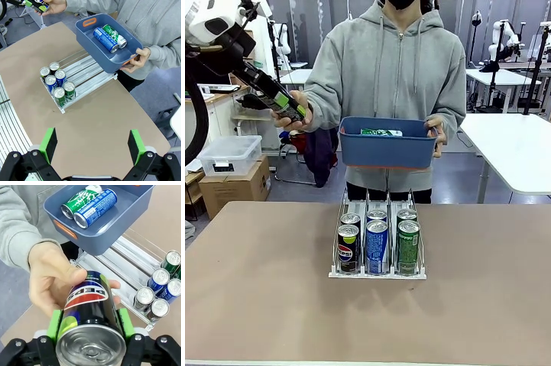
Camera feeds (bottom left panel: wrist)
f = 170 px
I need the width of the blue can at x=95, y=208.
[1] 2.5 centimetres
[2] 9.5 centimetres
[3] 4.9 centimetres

3

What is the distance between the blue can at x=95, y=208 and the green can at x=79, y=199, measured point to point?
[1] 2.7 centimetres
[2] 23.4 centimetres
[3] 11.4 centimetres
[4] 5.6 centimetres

4

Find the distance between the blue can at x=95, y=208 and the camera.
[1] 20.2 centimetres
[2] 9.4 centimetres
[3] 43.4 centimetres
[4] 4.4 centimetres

3

